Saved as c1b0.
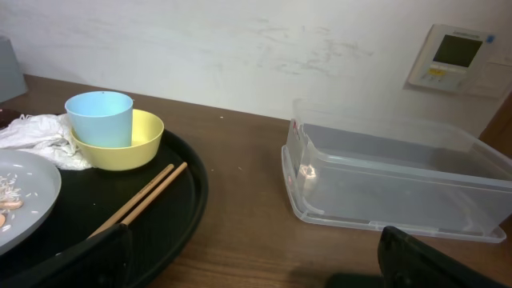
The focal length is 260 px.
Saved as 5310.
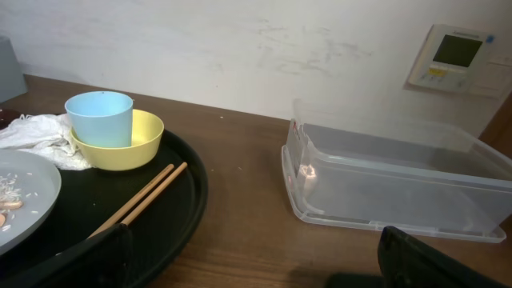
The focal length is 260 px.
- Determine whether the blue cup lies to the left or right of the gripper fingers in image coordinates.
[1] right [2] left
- 2
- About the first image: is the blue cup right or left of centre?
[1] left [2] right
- 1
